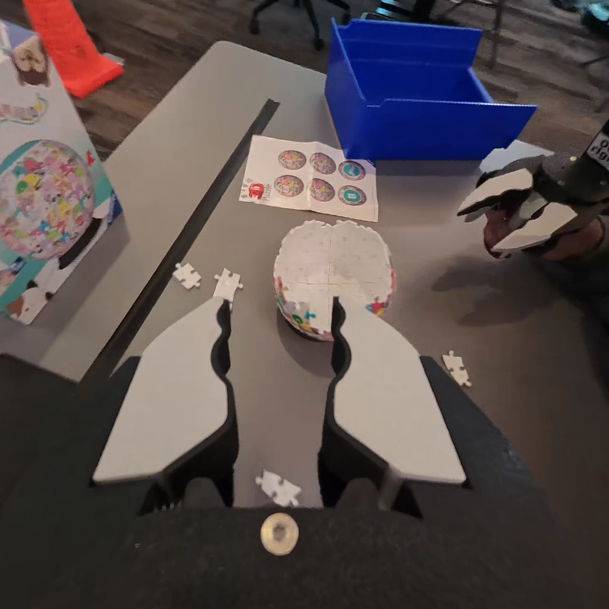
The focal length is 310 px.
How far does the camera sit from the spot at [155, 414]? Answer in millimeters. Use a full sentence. In this image, the depth of the spot at [155, 414] is roughly 70 millimetres.
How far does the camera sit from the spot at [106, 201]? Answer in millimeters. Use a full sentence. In this image, the depth of the spot at [106, 201] is roughly 373 millimetres.
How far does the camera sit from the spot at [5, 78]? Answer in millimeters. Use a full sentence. In this image, the depth of the spot at [5, 78] is roughly 229 millimetres.
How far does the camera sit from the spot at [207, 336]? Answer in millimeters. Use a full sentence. In this image, the depth of the spot at [207, 336] is roughly 98 millimetres.
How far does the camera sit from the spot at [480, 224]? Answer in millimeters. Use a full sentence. In this image, the depth of the spot at [480, 224] is roughly 517 millimetres.
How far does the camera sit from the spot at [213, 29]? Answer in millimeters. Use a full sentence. In this image, the depth of the spot at [213, 29] is roughly 1891 millimetres.
